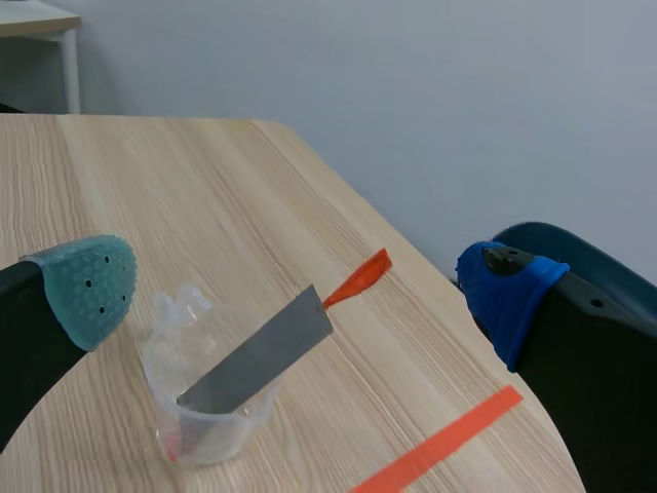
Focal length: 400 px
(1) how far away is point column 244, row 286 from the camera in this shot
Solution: 44.9 cm or so.
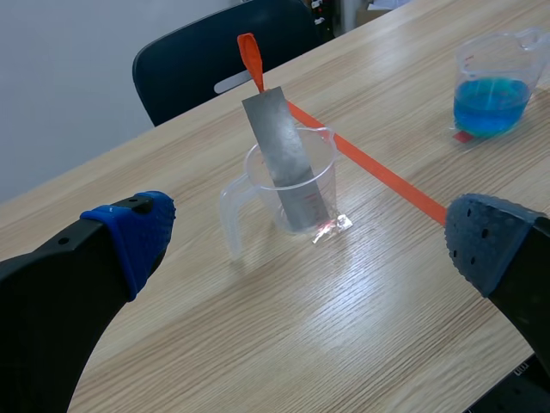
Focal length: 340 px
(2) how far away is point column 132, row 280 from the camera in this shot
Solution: 9.5 cm or so.
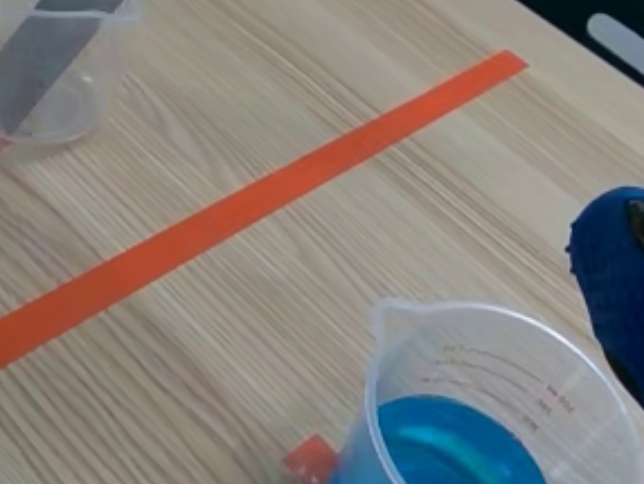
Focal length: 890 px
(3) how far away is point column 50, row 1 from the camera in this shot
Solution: 40.2 cm or so.
